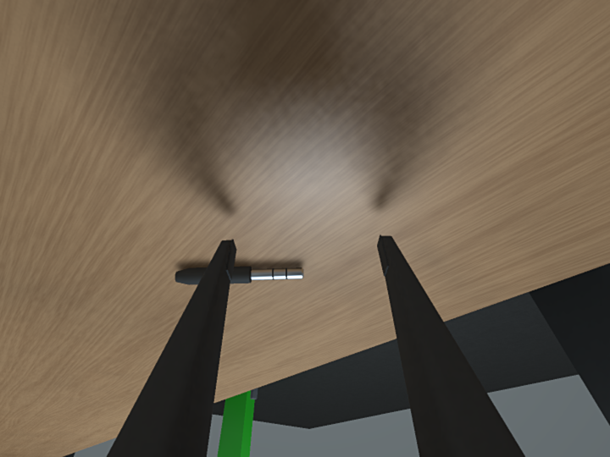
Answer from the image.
Question: ok so the plug @ (241, 274) and point (103, 46), which one is further away from the camera in this shot
Reply in plain English.
Answer: The plug @ (241, 274) is further.

Question: Point (100, 369) is how far from the camera? In inches, please. Reply in plain English.
Answer: 12 inches, roughly.

Question: Point (584, 222) and point (600, 267): which is further from the camera? Reply in plain English.
Answer: Farther: point (600, 267)

Question: Point (48, 2) is how far from the camera? In inches, please. Reply in plain English.
Answer: That's 3 inches.

Question: Estimate the distance that separates point (103, 46) and the plug @ (241, 274). In inches, please. Reply in plain English.
Answer: Looks like 4 inches.

Question: For this image, determine the depth of point (568, 280). In inches, please. Reply in plain English.
Answer: Approximately 57 inches.

Question: What depth would a depth sensor at the camera report for point (84, 167)? In inches, please. Reply in plain English.
Answer: It's 5 inches away.

Question: How far does point (584, 222) sit from point (568, 280)? In inches, please. Reply in plain English.
Answer: Around 69 inches, point to point.

